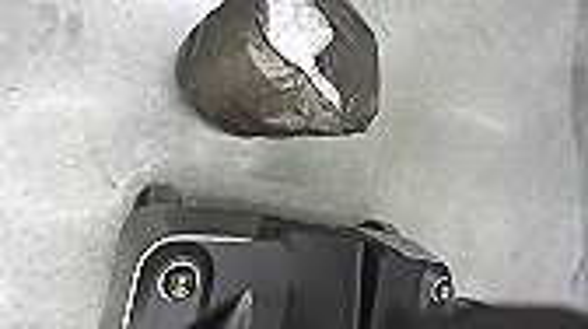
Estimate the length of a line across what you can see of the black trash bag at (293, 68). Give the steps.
Physical span ≈ 36.0 cm
Endpoints: (176, 68), (376, 68)
Span in the image = 376 − 176 = 200 px
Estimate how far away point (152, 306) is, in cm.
41.1
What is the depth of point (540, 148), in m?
1.398
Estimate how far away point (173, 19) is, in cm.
65.5
